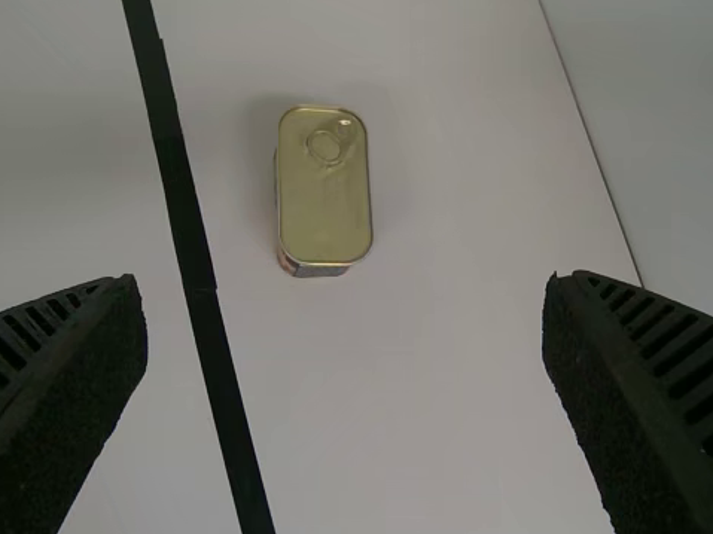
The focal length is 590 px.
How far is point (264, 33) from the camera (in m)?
0.417
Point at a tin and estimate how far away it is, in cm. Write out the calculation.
Position in the image: (325, 194)
Opposite edges: (276, 192), (368, 189)
Size in the image = sqrt((368 - 276)^2 + (192 - 189)^2) = 92 px
Real size: about 5.5 cm
Distance from the camera = focal length * real size / size in the image = 590 * 5.5 / 92 = 35.3 cm
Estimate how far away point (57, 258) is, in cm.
34.6
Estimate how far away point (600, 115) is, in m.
0.453
